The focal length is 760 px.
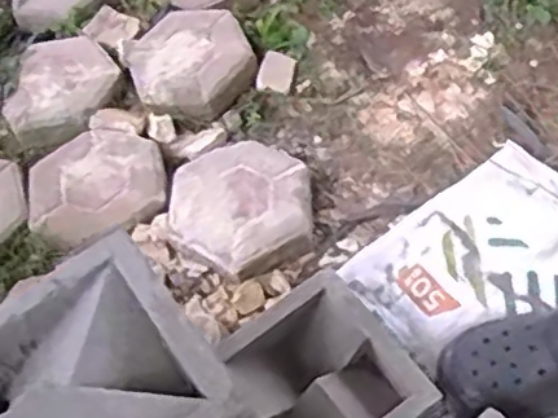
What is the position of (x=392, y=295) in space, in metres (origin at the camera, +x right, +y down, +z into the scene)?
(0.148, 0.110, 1.011)

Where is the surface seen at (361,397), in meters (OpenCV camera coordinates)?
(0.092, 0.208, 0.882)

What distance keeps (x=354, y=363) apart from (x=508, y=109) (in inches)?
18.97

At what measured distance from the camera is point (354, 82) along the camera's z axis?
1.204 meters

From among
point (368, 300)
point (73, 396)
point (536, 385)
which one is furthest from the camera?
point (368, 300)

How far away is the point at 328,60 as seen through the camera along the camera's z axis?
121.9 centimetres

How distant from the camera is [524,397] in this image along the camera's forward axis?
87.3 centimetres

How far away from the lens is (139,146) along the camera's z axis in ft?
3.615

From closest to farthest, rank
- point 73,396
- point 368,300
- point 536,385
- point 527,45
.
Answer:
1. point 73,396
2. point 536,385
3. point 368,300
4. point 527,45

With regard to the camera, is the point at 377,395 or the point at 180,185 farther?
the point at 180,185

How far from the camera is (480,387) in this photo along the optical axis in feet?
2.858

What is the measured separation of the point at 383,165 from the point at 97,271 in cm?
59.5

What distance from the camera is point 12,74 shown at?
48.18 inches

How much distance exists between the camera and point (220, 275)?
3.393 feet

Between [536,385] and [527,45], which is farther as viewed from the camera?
[527,45]

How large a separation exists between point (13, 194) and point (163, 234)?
22.8cm

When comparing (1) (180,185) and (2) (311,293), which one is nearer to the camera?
(2) (311,293)

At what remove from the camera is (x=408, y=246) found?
3.407 ft

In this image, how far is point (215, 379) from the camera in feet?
1.853

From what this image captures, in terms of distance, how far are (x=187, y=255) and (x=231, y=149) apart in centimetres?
17.3

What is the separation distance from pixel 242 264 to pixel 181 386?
40.1 cm

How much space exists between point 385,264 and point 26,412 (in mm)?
562

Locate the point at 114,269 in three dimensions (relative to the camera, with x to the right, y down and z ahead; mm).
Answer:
(-135, 49, 628)
